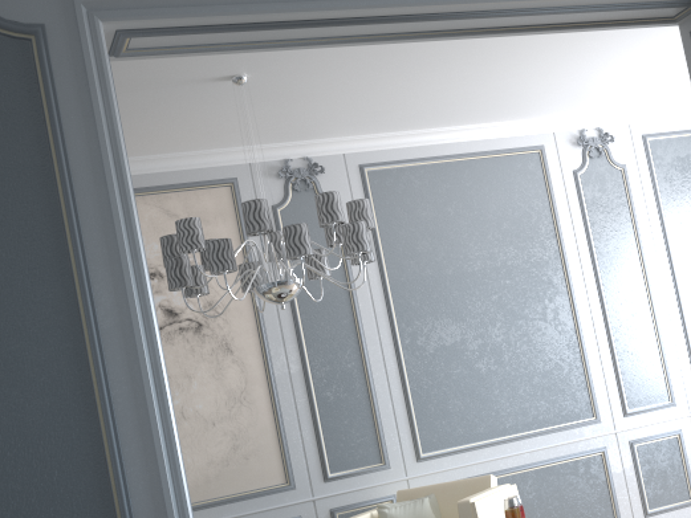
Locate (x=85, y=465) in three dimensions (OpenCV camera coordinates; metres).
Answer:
(-0.63, 0.50, 2.90)

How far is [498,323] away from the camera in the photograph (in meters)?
7.32

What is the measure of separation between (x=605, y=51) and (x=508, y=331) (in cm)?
192

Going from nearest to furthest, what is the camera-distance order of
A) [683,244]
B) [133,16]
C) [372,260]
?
[133,16], [372,260], [683,244]

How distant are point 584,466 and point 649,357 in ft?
2.90

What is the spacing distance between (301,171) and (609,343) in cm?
228

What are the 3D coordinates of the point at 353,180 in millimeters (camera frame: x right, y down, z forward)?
(53, -473, 7211)

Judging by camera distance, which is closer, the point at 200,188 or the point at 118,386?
the point at 118,386

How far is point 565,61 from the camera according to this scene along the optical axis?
638 centimetres

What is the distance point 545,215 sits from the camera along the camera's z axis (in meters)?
7.57

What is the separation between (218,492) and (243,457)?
24cm

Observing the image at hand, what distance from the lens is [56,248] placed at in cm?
298

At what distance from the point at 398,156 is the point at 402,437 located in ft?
5.70

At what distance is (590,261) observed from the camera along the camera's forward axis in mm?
7609

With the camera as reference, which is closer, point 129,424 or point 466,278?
point 129,424

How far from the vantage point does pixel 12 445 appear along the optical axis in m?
2.86

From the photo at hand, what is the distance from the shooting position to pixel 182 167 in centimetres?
690

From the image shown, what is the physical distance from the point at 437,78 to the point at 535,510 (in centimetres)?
275

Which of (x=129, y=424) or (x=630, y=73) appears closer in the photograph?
(x=129, y=424)

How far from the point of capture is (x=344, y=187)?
718 centimetres

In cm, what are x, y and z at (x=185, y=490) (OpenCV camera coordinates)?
(-40, 58, 297)

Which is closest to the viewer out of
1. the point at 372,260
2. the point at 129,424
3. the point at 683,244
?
the point at 129,424

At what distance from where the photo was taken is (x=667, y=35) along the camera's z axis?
20.4 ft
